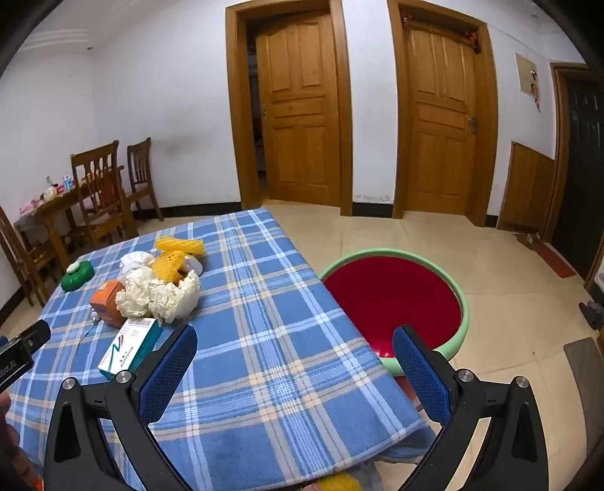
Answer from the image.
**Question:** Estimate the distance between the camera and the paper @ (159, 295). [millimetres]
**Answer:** 233 mm

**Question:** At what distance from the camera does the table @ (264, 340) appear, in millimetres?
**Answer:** 230 mm

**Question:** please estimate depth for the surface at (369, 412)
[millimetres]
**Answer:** 152 mm

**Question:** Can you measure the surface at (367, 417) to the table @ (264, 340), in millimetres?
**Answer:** 128 mm

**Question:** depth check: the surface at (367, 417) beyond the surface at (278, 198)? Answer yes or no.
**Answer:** No

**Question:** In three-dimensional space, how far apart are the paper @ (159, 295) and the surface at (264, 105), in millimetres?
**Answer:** 2280 mm

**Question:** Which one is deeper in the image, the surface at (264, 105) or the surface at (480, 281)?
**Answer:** The surface at (264, 105)

